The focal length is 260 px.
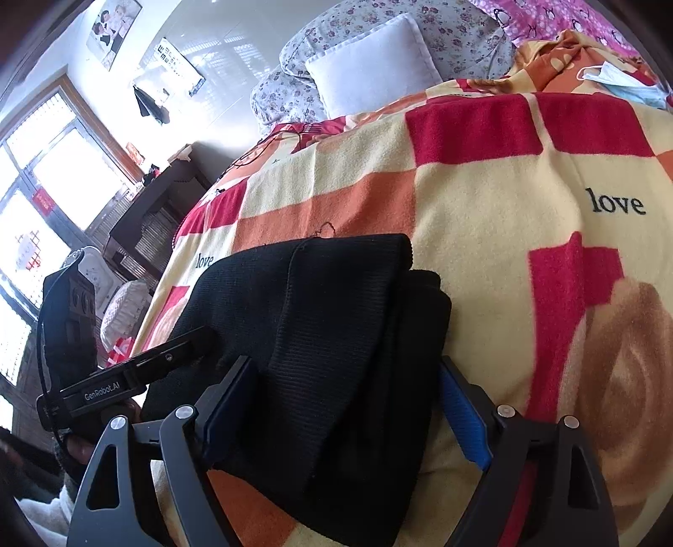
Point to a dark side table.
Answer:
[160, 202]

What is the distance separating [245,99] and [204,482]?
1.615 metres

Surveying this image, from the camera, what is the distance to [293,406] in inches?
3.72

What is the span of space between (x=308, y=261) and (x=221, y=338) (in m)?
0.080

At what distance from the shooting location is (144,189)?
124.5cm

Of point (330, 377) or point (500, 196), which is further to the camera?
point (500, 196)

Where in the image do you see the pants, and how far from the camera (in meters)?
(328, 336), 0.104 meters

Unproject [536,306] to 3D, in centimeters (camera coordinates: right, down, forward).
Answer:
(9.8, 0.9, 10.3)

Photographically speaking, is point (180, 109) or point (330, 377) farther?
point (180, 109)

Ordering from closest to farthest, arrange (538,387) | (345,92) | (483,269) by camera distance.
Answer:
1. (538,387)
2. (483,269)
3. (345,92)

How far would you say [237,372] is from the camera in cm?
9.7

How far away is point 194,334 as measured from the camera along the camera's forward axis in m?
0.146

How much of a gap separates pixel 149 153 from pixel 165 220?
707 millimetres

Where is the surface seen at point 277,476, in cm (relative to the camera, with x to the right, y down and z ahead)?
(-2.6, 7.7, 8.3)

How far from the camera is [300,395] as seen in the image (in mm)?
95

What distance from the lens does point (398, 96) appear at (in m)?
0.518

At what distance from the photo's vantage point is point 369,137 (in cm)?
22.2

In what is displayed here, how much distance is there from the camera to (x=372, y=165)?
0.217 m

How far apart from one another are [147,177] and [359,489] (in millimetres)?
2477
